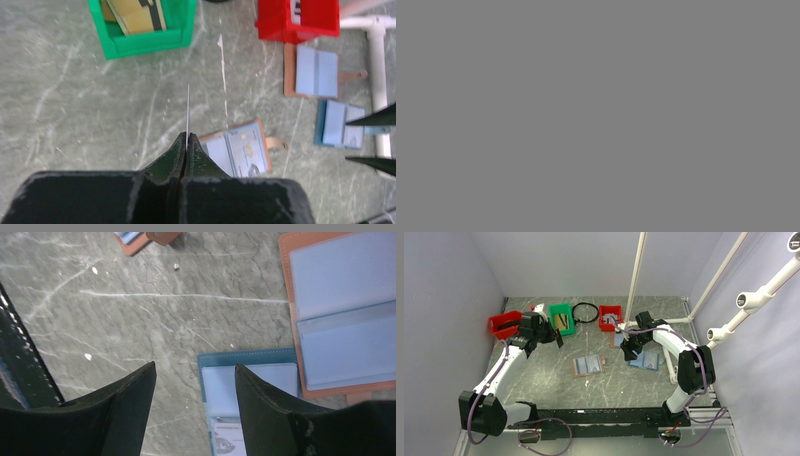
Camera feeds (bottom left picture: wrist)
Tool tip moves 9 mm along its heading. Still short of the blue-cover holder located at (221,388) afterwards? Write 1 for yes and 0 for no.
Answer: 1
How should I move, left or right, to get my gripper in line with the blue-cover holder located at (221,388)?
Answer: Right
